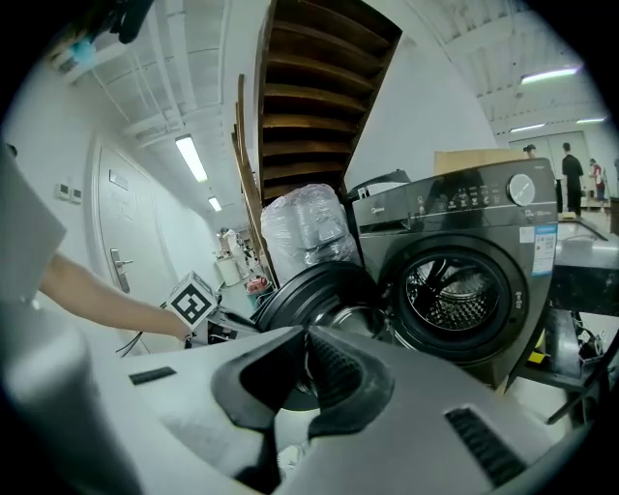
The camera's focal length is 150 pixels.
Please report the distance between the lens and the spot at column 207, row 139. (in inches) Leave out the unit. 59.1
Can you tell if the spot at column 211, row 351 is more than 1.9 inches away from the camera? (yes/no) Yes.
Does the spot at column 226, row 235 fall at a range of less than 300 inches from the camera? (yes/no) Yes.
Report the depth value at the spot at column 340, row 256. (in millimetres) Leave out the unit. 1005
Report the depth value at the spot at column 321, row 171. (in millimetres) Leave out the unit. 1710
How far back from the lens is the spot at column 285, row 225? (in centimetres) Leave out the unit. 95.5
